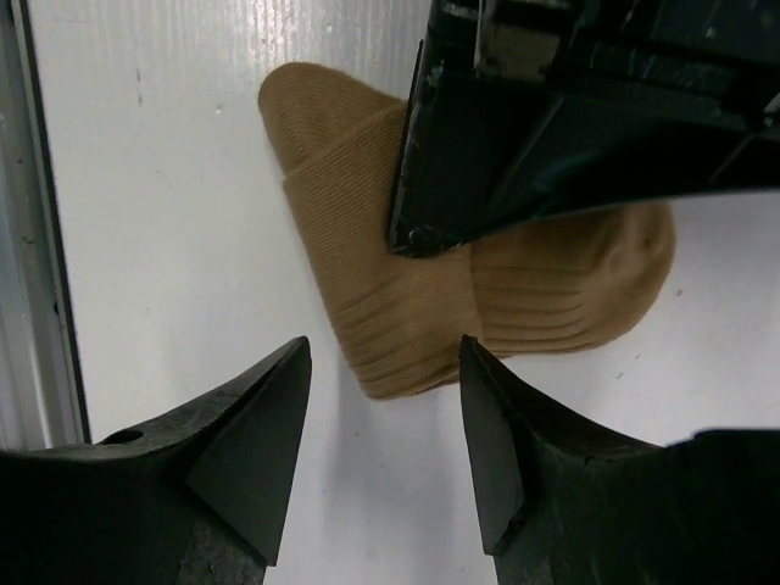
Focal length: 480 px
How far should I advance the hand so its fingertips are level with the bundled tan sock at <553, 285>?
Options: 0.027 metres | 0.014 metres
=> 0.027 metres
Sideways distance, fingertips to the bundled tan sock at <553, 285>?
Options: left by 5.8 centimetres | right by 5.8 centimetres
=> right by 5.8 centimetres
